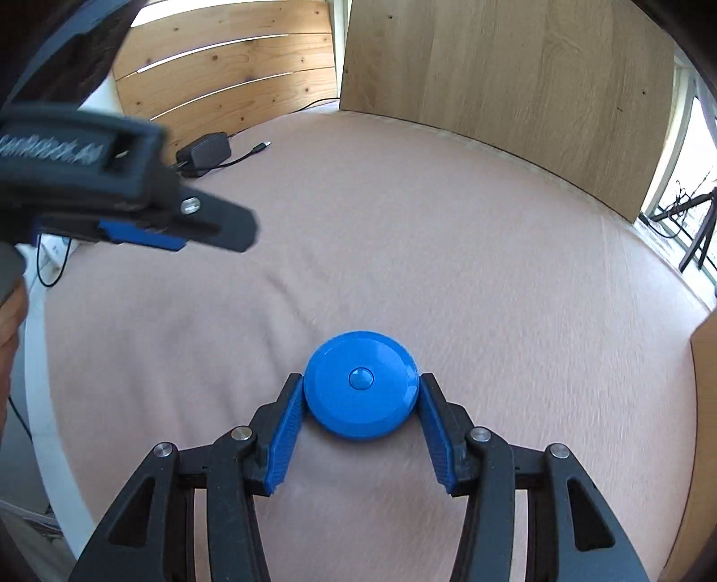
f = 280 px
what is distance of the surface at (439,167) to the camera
It's about 251 millimeters away.
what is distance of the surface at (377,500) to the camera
It's about 89 millimeters away.
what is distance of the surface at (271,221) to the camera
It's about 191 millimeters away.
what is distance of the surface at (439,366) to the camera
It's about 124 millimeters away.
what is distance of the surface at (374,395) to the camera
It's about 99 millimeters away.
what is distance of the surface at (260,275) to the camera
It's about 158 millimeters away.
